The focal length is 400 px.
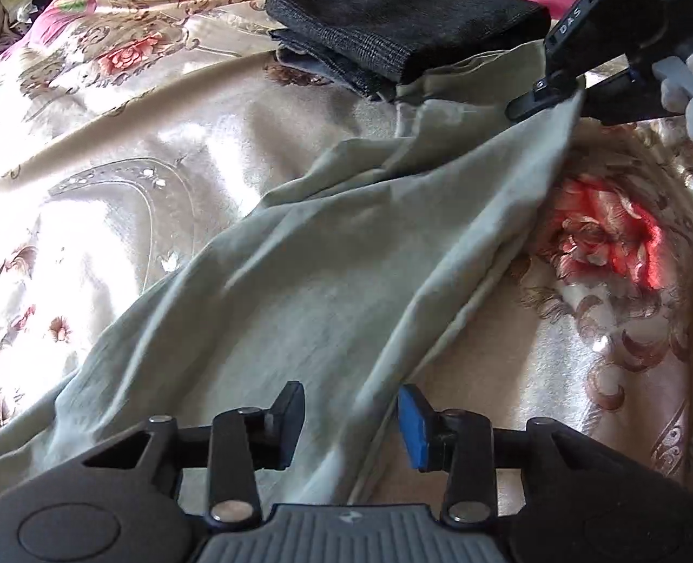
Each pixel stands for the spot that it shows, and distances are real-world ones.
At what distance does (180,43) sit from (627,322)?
52.2 cm

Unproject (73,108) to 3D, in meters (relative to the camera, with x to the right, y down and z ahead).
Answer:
(-0.340, -0.220, 0.384)

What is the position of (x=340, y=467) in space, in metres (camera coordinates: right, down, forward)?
(-0.002, 0.074, 0.148)

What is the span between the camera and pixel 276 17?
306mm

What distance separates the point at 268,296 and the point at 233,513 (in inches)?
5.51

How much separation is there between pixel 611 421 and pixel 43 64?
80.9 cm

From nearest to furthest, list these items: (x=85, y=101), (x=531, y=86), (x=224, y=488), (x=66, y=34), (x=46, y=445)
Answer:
1. (x=224, y=488)
2. (x=46, y=445)
3. (x=531, y=86)
4. (x=85, y=101)
5. (x=66, y=34)

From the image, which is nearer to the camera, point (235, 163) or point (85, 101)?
point (235, 163)

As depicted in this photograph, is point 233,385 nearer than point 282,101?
Yes

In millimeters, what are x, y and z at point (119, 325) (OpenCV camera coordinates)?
(-115, 21, 180)

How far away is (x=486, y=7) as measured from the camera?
0.29 metres

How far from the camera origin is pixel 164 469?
0.07 meters

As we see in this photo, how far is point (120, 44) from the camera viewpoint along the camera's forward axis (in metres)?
0.43

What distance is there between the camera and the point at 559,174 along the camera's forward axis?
0.22 metres

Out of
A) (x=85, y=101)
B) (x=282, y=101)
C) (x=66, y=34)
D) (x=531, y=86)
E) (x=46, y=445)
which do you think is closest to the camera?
(x=46, y=445)

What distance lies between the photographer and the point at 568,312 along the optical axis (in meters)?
0.18

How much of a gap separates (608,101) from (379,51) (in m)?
0.16

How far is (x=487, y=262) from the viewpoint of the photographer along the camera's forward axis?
18.2 centimetres

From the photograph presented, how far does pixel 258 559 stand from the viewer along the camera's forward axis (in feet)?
0.15

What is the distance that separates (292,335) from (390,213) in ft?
0.26

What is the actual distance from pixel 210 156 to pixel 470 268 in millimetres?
214

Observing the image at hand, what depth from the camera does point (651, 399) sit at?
0.13m

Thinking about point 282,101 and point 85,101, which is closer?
point 282,101
